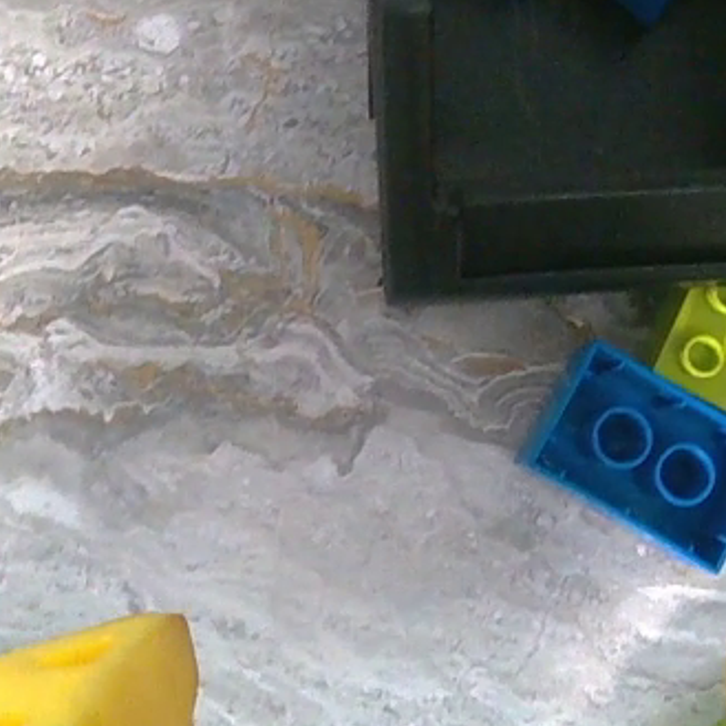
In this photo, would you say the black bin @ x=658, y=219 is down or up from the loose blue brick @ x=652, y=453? Up
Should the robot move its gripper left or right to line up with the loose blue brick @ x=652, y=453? Right
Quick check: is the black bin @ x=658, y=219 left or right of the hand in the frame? Right
